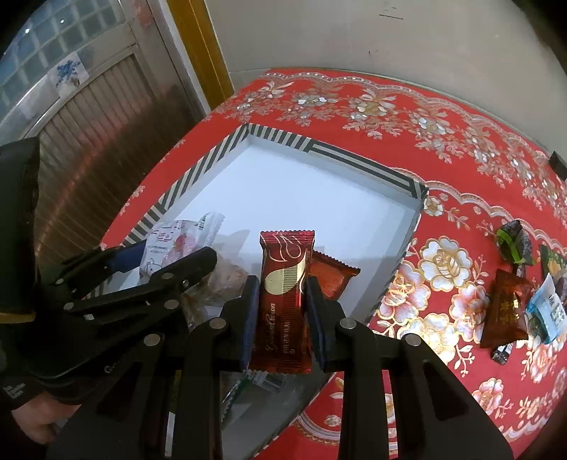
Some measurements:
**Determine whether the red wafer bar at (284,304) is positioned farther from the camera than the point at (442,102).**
no

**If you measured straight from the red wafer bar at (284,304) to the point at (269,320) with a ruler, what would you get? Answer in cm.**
1.1 centimeters

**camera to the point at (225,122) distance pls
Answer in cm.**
32.8 centimeters

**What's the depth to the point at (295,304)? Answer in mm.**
111 millimeters

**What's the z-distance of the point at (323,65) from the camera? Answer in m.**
0.413 meters

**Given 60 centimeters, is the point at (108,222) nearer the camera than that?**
yes

